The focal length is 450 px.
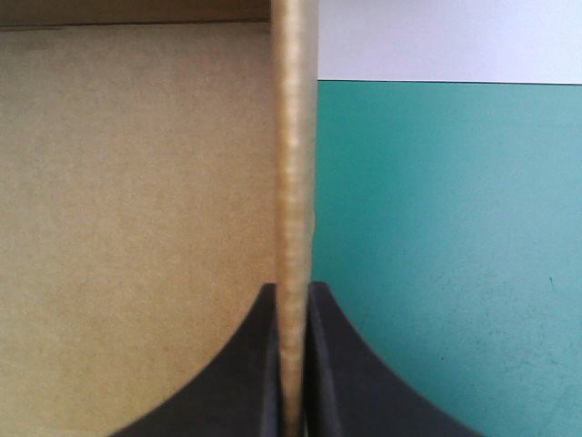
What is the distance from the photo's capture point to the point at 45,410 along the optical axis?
19.8cm

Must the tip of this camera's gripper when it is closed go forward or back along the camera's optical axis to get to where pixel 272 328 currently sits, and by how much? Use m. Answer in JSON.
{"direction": "back", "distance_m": 0.029}

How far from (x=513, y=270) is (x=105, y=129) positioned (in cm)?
37.7

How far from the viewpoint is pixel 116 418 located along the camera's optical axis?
7.62 inches

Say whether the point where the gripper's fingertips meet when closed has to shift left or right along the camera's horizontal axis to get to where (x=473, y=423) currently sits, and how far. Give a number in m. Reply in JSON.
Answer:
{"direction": "right", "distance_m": 0.150}

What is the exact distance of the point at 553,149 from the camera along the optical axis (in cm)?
45.2

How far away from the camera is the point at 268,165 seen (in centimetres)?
17.3

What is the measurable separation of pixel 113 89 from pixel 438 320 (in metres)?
0.359

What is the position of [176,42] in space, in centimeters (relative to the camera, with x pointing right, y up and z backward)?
(-4.3, 5.9, -17.3)

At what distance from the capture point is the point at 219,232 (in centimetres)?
17.8

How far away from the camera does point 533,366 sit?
1.234ft

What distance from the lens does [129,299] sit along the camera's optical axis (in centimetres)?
18.6

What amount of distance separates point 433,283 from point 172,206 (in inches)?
13.04

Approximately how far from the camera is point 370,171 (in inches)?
20.82

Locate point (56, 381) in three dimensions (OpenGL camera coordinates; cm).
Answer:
(-10.0, -7.9, -19.5)

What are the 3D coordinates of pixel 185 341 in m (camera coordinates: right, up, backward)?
(-0.043, -0.059, -0.185)

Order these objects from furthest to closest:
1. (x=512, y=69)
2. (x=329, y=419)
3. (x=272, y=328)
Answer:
1. (x=512, y=69)
2. (x=272, y=328)
3. (x=329, y=419)

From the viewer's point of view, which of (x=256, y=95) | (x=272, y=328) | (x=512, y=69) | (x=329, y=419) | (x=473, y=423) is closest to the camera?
(x=329, y=419)

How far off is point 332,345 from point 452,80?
1.743 feet

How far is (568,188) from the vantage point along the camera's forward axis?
42.9cm

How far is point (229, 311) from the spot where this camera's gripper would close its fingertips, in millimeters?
65

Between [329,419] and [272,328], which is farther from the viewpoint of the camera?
[272,328]

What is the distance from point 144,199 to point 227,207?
34 mm

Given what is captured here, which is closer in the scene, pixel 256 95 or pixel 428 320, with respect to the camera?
pixel 256 95

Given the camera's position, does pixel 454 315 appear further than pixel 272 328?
Yes

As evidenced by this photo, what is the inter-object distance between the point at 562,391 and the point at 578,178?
0.194 meters

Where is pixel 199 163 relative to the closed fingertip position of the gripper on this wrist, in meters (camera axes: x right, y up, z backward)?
(-0.037, 0.045, -0.054)
